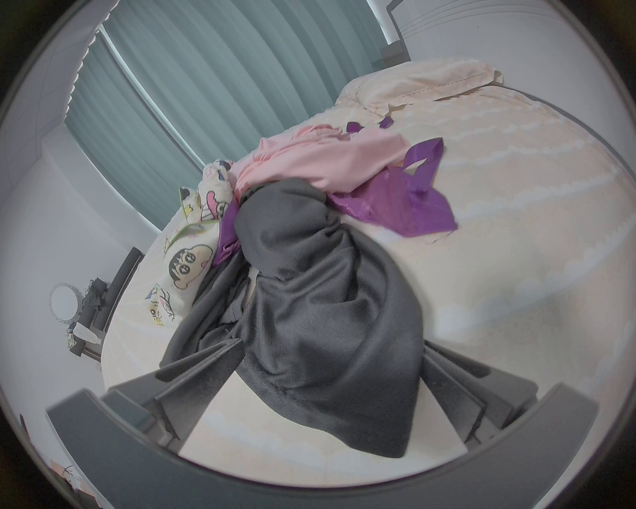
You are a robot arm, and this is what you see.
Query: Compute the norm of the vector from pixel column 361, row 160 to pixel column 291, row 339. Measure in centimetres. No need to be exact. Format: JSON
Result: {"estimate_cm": 18}
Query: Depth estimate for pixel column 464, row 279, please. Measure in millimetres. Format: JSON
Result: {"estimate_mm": 89}
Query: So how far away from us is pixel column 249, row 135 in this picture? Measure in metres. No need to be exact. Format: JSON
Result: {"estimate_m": 1.18}
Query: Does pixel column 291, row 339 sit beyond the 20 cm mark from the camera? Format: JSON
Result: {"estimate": false}
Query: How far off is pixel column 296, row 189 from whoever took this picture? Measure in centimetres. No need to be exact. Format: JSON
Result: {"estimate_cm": 14}
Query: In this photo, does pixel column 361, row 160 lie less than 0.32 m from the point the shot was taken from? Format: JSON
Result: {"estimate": true}
